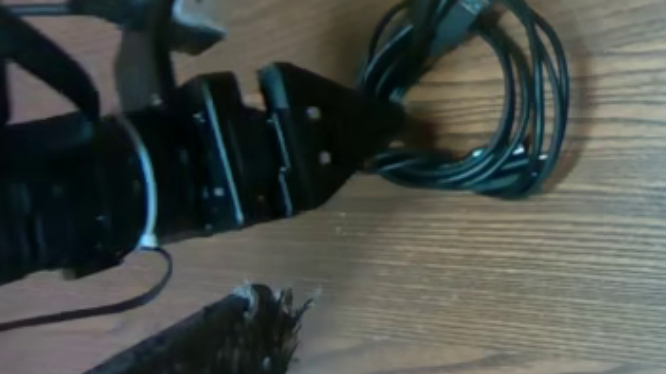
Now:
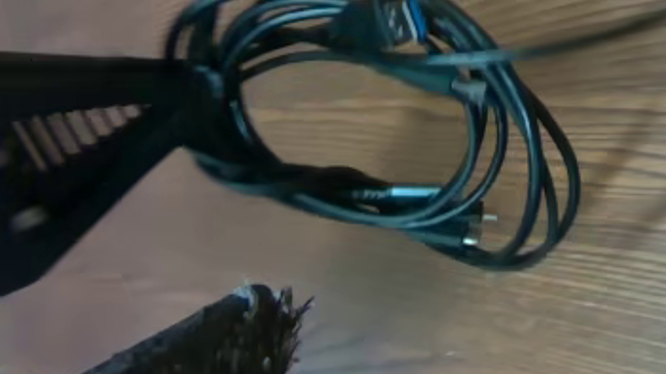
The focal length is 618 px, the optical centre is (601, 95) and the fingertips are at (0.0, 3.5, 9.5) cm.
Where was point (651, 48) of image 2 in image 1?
[555, 17]
